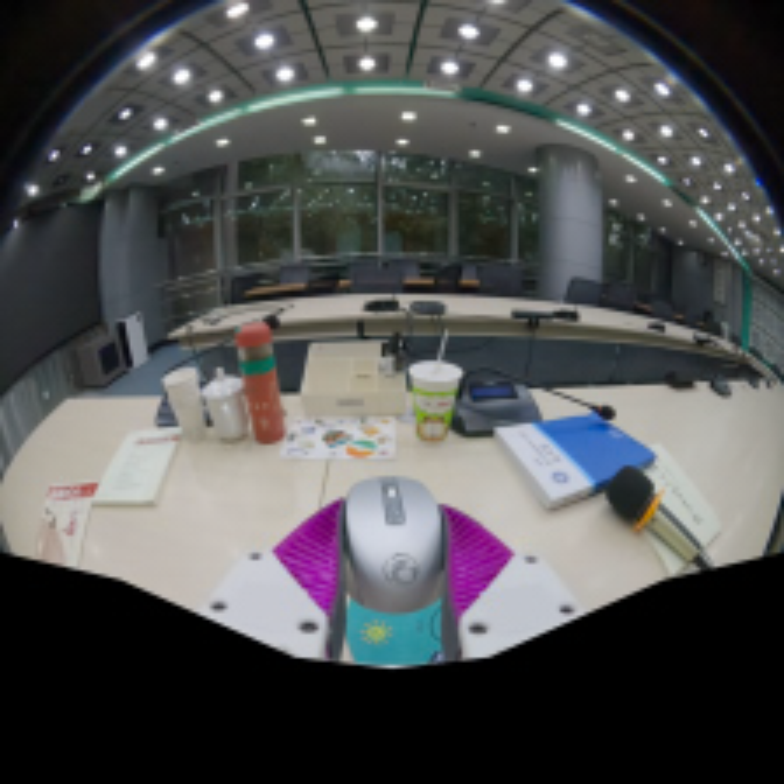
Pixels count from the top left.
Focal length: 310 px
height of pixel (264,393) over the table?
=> It's 10.3 cm up.
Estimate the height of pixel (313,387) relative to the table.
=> It's 5.7 cm up.
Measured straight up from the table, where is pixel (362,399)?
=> It's 3.9 cm up.
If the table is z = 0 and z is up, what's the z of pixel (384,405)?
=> It's 2.3 cm up.
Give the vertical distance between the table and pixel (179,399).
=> Its height is 9.9 cm.
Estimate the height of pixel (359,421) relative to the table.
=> Its height is 0.0 cm.
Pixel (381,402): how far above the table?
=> It's 3.1 cm up.
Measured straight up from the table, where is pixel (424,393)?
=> Its height is 10.6 cm.
